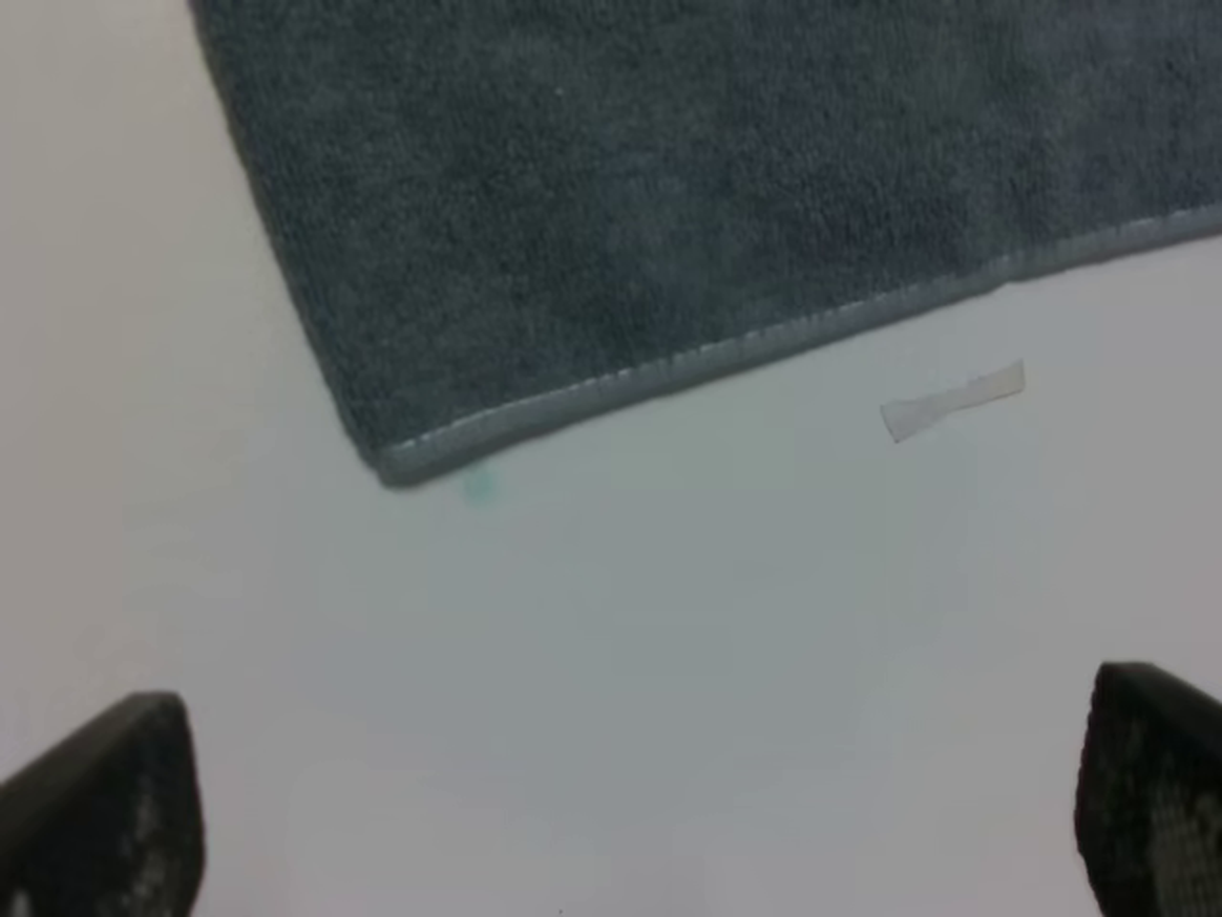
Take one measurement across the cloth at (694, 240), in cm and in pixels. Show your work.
Real size ≈ 22.6 cm
Opposite edges: (273, 240), (1171, 240)
Apparent size = 1171 − 273 = 898 px
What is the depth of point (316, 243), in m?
0.247
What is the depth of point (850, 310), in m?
0.282
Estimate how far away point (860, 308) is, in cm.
28.2
